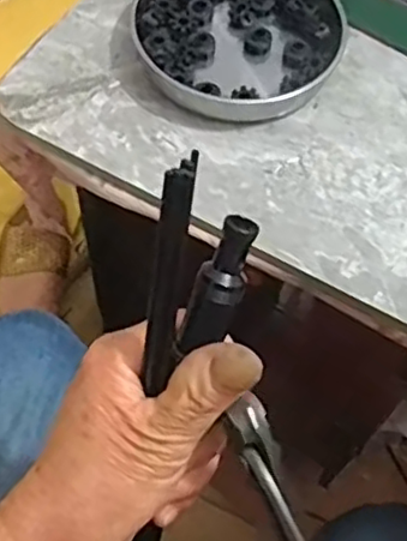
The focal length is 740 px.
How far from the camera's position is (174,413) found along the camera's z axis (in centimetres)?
27.2

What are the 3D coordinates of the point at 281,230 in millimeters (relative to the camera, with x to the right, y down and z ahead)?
(47, -24, 443)

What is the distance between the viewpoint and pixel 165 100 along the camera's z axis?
0.494 metres

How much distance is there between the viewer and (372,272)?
0.433m

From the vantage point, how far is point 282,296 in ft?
4.025

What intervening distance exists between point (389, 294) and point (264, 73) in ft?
0.627

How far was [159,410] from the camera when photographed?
0.910 feet

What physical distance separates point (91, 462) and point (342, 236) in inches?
9.02

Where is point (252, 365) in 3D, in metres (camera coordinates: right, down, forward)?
(0.017, 0.033, 0.257)

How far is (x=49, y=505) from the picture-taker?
279mm

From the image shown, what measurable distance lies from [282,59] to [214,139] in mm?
89

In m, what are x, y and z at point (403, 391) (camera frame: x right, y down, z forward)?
(0.278, 0.168, 1.019)

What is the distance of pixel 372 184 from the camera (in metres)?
0.464

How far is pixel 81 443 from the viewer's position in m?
0.282

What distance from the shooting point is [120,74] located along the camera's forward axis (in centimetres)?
50.2

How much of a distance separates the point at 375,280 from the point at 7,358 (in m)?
0.257
